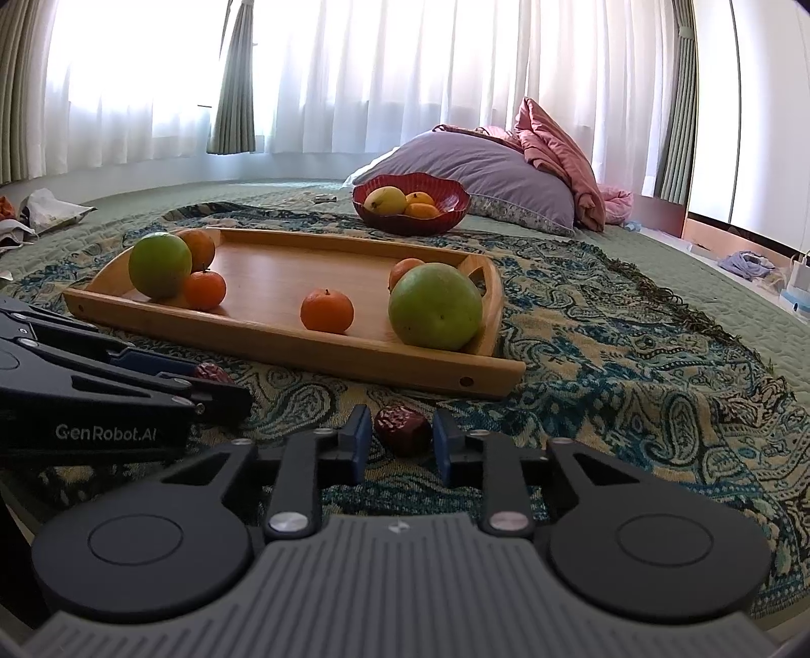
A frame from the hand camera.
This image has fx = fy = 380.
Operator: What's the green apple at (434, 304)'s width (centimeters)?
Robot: 5.4 cm
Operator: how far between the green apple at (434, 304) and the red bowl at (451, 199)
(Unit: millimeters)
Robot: 529 mm
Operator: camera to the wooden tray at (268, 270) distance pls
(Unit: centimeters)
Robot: 36.0 cm
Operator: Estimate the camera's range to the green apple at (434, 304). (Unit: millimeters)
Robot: 208 mm
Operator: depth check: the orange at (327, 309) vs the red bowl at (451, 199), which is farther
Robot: the red bowl
